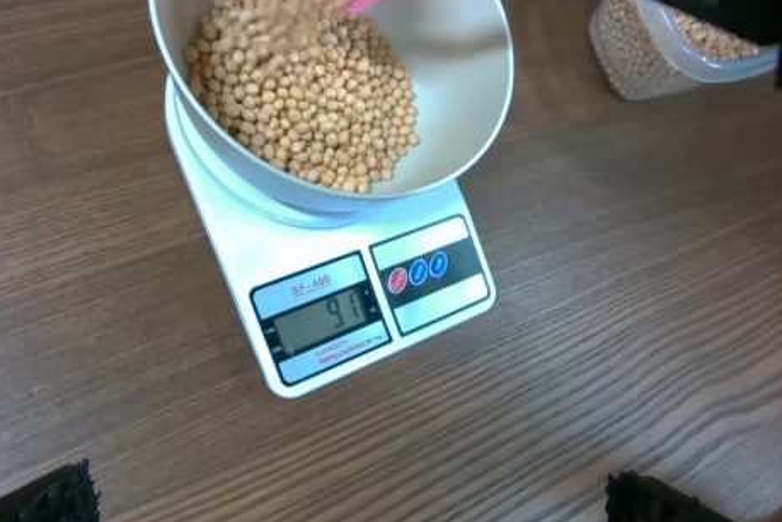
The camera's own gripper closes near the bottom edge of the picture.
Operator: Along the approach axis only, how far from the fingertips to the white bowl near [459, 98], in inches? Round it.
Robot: approx. 10 inches
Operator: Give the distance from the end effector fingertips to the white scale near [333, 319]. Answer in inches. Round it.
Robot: approx. 8 inches
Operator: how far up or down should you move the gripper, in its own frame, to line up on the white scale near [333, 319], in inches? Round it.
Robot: down by 3 inches
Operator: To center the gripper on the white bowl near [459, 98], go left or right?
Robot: right
